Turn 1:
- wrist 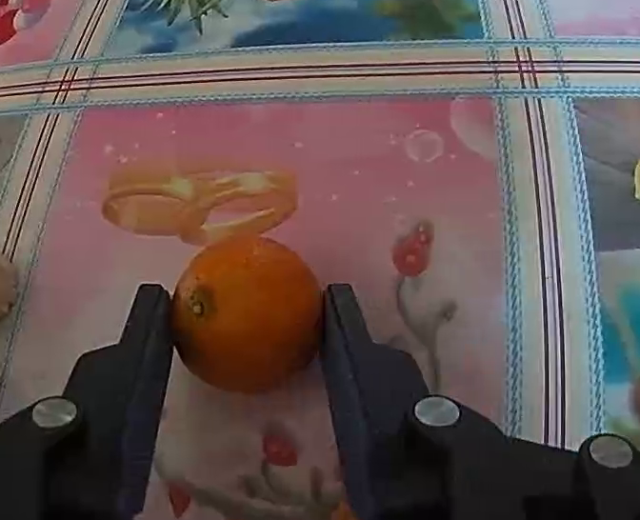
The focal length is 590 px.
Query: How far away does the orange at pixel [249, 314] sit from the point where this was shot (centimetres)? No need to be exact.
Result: About 11 centimetres.
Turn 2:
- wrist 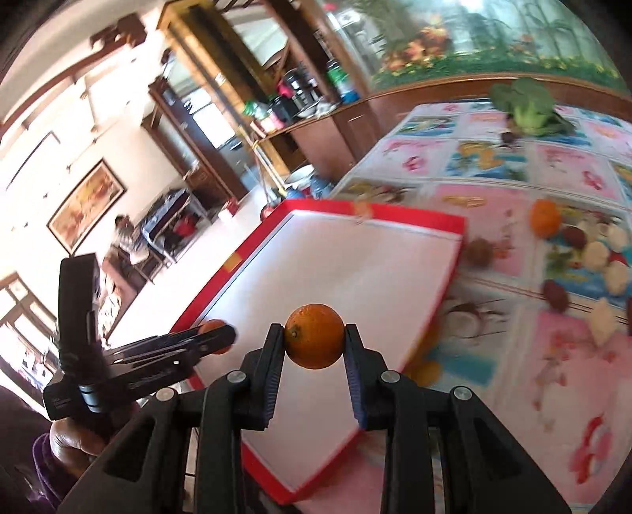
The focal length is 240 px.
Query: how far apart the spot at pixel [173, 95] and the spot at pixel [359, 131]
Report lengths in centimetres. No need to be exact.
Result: About 294 centimetres.
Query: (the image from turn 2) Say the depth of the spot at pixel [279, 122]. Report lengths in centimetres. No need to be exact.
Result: About 144 centimetres.
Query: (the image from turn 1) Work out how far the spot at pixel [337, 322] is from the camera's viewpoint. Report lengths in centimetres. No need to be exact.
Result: About 11 centimetres.
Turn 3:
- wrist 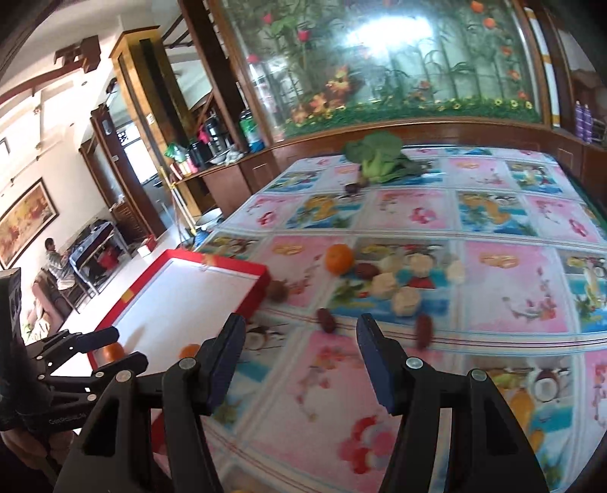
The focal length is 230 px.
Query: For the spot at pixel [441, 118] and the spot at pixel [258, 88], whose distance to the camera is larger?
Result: The spot at pixel [258, 88].
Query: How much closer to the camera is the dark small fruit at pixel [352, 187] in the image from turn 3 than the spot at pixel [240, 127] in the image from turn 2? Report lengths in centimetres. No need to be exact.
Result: 132 centimetres.
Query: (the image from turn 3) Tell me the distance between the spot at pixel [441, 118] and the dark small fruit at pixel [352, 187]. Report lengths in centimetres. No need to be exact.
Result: About 93 centimetres.
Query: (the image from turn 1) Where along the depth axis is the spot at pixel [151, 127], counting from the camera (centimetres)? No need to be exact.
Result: About 16 centimetres.
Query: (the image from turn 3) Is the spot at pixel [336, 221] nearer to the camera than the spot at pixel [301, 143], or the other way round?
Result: The spot at pixel [336, 221].
